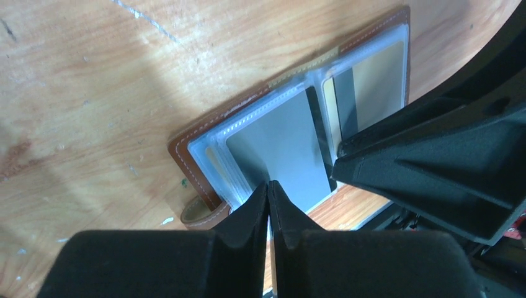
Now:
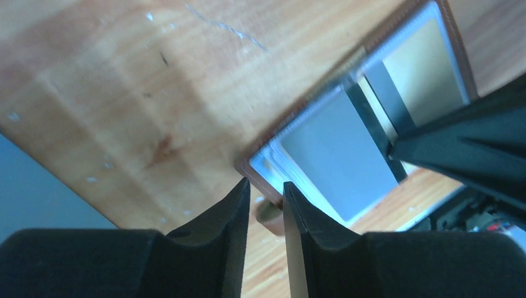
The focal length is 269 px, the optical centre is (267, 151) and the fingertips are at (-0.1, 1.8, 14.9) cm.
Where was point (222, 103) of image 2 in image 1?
[113, 101]
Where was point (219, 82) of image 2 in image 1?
[106, 74]
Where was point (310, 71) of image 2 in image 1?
[232, 72]
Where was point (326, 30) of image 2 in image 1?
[253, 25]
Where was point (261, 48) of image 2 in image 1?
[166, 35]
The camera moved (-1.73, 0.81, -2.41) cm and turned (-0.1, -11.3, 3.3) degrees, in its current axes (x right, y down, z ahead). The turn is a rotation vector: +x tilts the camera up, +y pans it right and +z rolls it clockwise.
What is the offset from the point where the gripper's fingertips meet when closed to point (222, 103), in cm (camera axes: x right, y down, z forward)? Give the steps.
Same point in image 1: (113, 101)
Lens distortion: small
Without the rotation = (113, 101) rotated by (0.1, 11.3, -3.3) degrees = (175, 112)
Parallax in x = 175 - 222 = -47 px
Pixels from centre = 175 - 267 = -92 px
Depth = (focal length * move right - pixels from centre * move ahead) / parallax = (269 * (-1.73) - (-92) * (-2.41)) / (-47) = (-465.37 - 221.72) / (-47) = -687.09 / (-47) = 14.6 cm
Right of the camera = (x - centre x) * depth / focal length = (222 - 267) * 14.6 / 269 = -2.4 cm
Down from the camera = (y - centre y) * depth / focal length = (103 - 151) * 14.6 / 269 = -2.6 cm
From the fingertips = (right, down, depth) - fingertips = (-2.4, -2.6, 14.6) - (-0.1, 1.8, 14.9) = (-2.3, -4.4, -0.3) cm
Between the fingers? no
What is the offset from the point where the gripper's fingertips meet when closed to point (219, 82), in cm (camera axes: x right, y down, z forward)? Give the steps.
Same point in image 1: (106, 74)
Lens distortion: small
Without the rotation = (106, 74) rotated by (0.1, 11.3, -3.3) degrees = (167, 88)
Parallax in x = 167 - 219 = -52 px
Pixels from centre = 167 - 267 = -100 px
Depth = (focal length * move right - pixels from centre * move ahead) / parallax = (269 * (-1.73) - (-100) * (-2.41)) / (-52) = (-465.37 - 241) / (-52) = -706.37 / (-52) = 13.6 cm
Right of the camera = (x - centre x) * depth / focal length = (219 - 267) * 13.6 / 269 = -2.4 cm
Down from the camera = (y - centre y) * depth / focal length = (82 - 151) * 13.6 / 269 = -3.5 cm
From the fingertips = (right, down, depth) - fingertips = (-2.4, -3.5, 13.6) - (-0.1, 1.8, 14.9) = (-2.3, -5.3, -1.3) cm
Between the fingers? no
